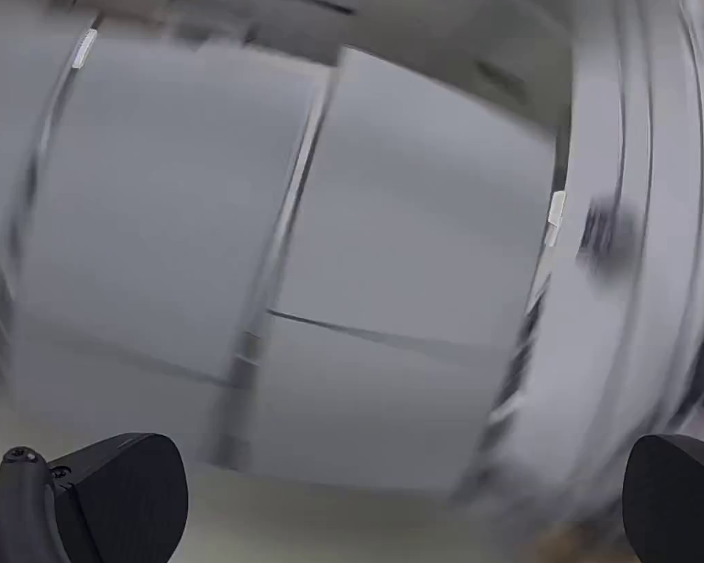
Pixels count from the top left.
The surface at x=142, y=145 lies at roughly 1.27 m from the camera.
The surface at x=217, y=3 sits 3.49 m from the camera.
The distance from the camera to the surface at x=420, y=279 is 1.58 m.
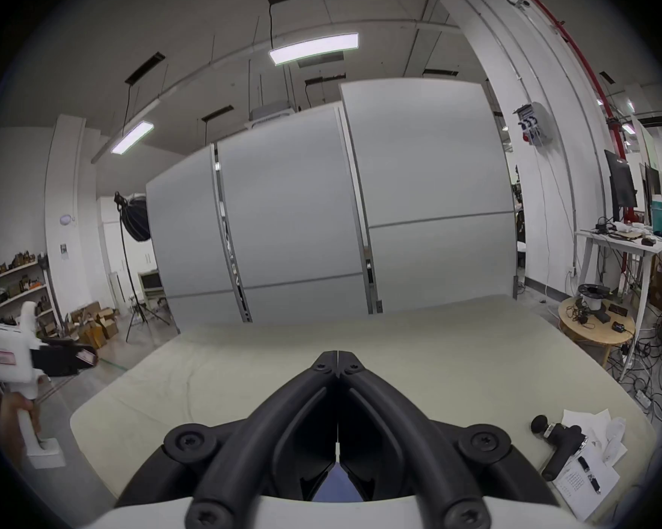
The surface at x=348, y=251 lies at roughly 1.45 m from the camera.
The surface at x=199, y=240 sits 1.57 m from the camera.
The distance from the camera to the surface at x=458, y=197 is 1.26 m.
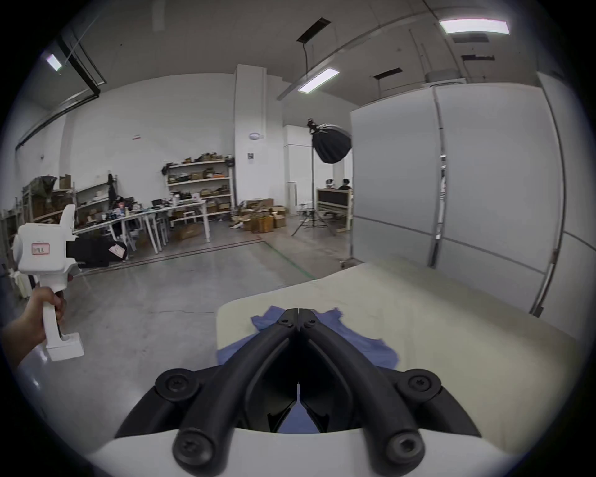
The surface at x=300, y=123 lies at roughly 6.02 m from the camera.
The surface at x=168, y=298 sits 1.34 m from the camera.
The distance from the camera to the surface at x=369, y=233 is 1.74 m.
